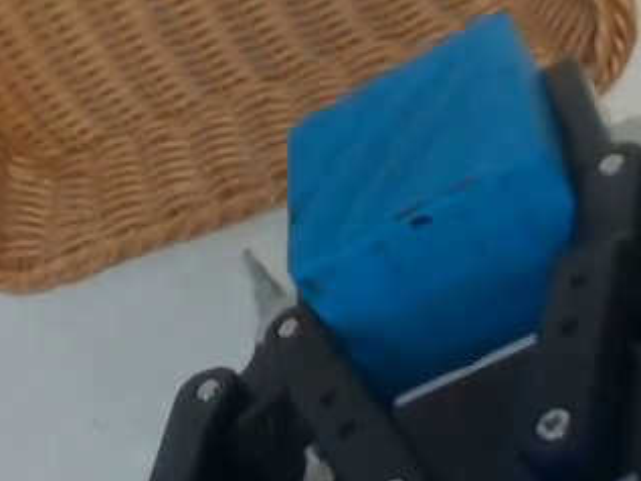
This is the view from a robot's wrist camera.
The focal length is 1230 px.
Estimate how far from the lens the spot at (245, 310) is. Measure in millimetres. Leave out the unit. 624
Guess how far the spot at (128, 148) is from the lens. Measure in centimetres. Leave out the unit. 54.0
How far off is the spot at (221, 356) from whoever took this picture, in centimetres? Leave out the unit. 64.5
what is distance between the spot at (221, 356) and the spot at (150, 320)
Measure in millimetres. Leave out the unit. 43
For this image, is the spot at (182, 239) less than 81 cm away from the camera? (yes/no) yes
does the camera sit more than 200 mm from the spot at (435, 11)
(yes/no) yes
